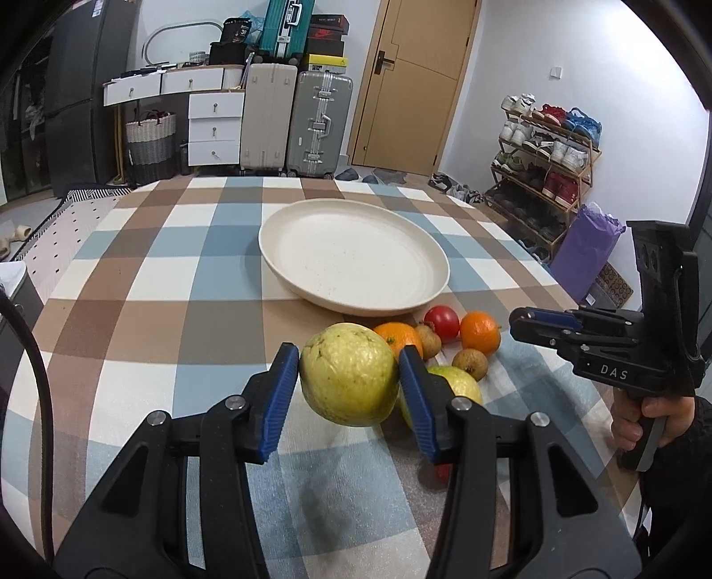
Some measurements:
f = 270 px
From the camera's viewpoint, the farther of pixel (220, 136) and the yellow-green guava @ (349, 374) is pixel (220, 136).
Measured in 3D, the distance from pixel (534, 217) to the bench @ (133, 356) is 2.03 metres.
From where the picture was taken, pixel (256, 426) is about 0.07 metres away.
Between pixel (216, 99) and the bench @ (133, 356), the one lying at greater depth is pixel (216, 99).
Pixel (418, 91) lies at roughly 2.09 metres from the camera.
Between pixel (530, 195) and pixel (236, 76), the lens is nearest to pixel (236, 76).
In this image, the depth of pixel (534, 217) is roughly 1.51 metres.
